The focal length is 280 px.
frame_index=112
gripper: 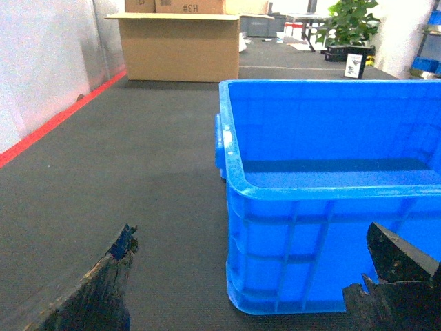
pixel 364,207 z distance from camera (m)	0.223
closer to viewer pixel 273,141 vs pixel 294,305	pixel 294,305
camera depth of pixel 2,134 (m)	0.645
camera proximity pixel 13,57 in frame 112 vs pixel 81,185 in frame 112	pixel 81,185 in frame 112
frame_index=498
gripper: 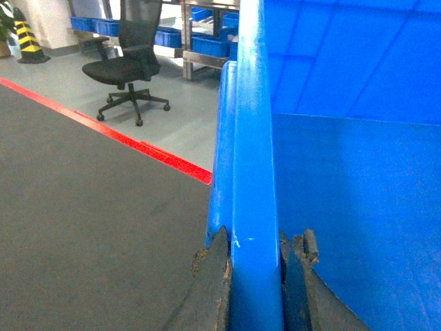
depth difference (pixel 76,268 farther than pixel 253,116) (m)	0.267
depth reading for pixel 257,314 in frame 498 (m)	0.072
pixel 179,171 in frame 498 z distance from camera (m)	0.568
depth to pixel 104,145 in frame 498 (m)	0.642
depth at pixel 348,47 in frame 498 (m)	0.249
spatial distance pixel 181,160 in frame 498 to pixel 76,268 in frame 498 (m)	0.339
